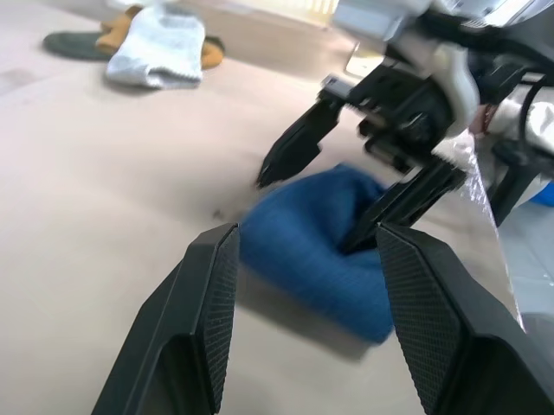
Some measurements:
**Question:** From the camera, how far is the spot at (x=312, y=261)?
**Answer:** 147 mm

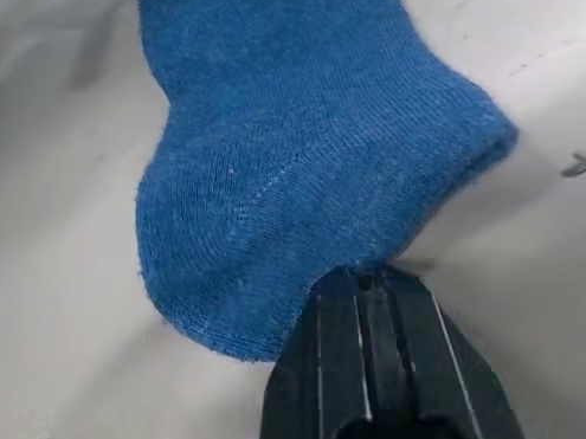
**Question:** From the camera, how far is the spot at (x=470, y=90)?
**Answer:** 103 mm

